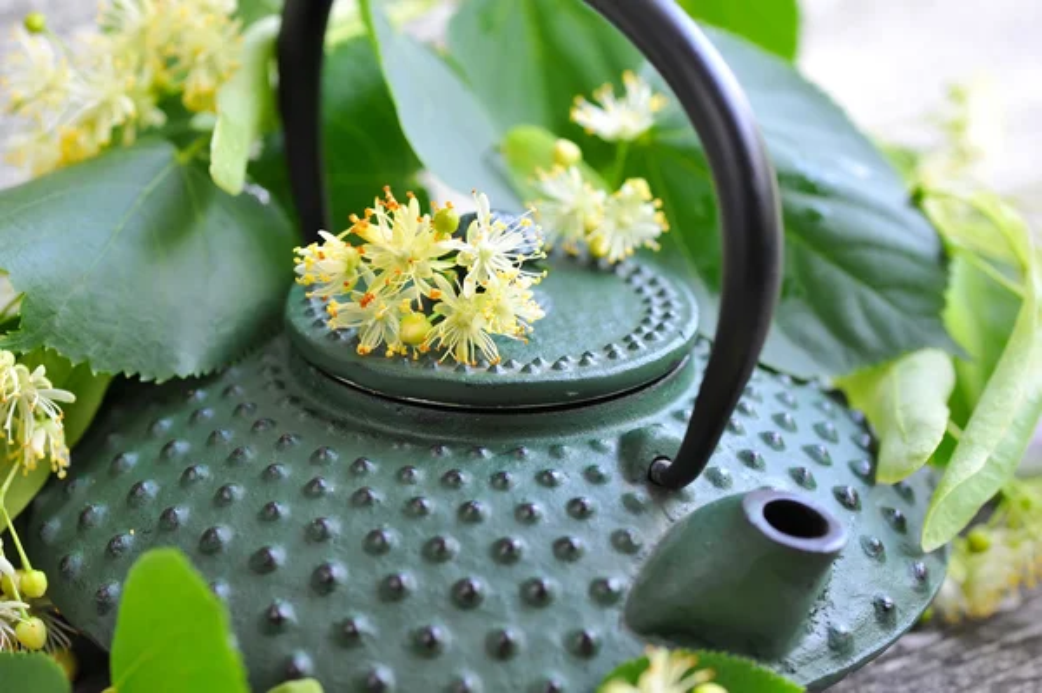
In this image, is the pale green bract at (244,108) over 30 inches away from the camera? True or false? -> false
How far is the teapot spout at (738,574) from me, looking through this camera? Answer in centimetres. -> Around 25.9 centimetres.
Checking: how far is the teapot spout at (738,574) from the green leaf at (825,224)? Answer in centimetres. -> Somewhere around 12.7 centimetres.
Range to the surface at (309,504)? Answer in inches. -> I'd say 10.7 inches.
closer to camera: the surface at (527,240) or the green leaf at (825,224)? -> The surface at (527,240) sits closer.
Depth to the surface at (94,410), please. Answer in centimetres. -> 31.3 centimetres.
